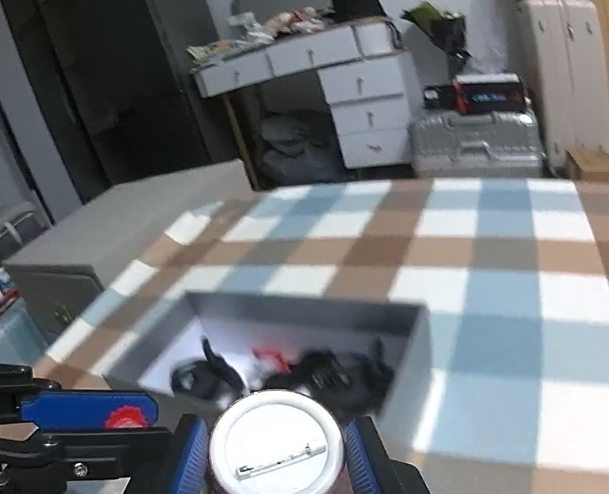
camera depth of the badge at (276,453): 0.1 m
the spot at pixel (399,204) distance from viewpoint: 0.5 m
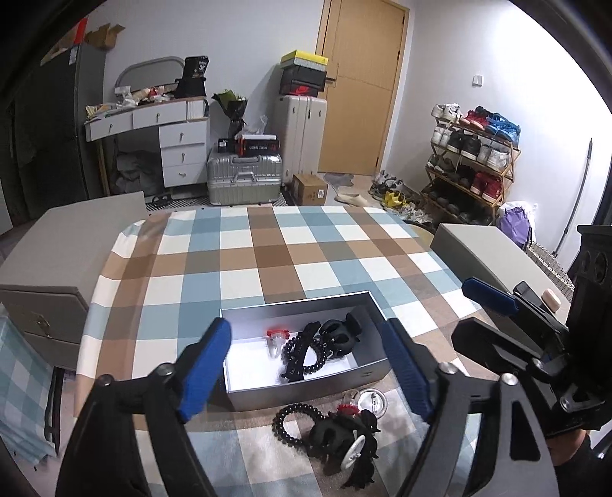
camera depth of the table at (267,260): 0.4 m
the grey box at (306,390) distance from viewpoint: 0.2 m
